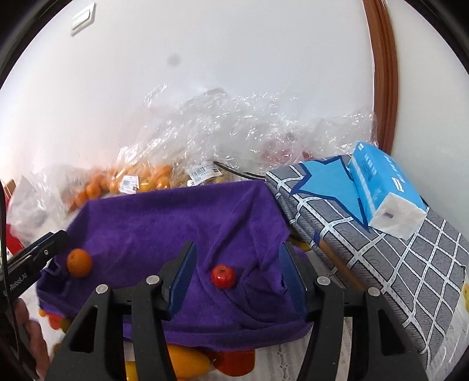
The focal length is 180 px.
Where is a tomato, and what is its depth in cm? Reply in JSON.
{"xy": [223, 276], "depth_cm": 15.7}
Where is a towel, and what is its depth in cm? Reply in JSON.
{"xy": [164, 223], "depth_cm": 24.7}
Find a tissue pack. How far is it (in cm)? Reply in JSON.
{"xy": [384, 190], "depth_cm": 15.4}
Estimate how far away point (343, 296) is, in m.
0.06
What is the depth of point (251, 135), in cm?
35.1
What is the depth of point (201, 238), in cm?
21.6
